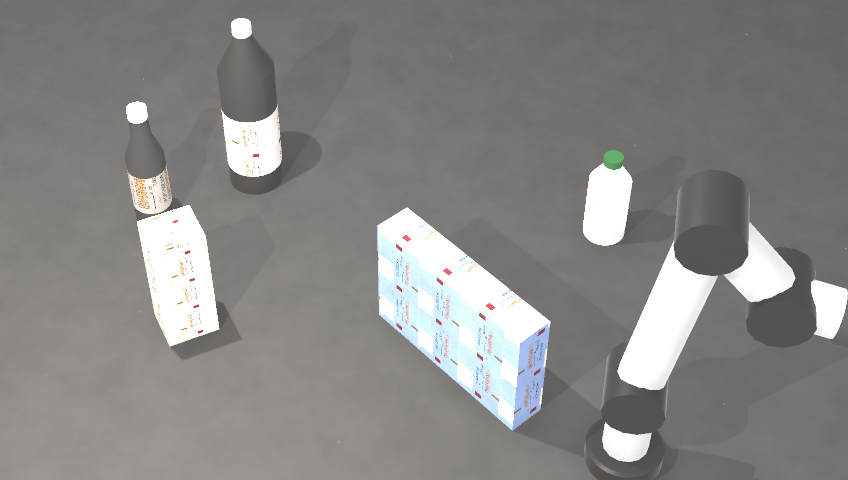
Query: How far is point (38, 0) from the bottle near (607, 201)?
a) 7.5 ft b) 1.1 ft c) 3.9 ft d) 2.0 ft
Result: c)
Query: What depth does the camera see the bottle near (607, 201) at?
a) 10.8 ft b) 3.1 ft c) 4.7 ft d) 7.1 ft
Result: d)
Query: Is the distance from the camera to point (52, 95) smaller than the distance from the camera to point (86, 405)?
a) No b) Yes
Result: a)
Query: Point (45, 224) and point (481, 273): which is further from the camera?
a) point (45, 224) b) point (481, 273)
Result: a)
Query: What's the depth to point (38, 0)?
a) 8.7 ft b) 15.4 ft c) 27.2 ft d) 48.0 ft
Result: a)
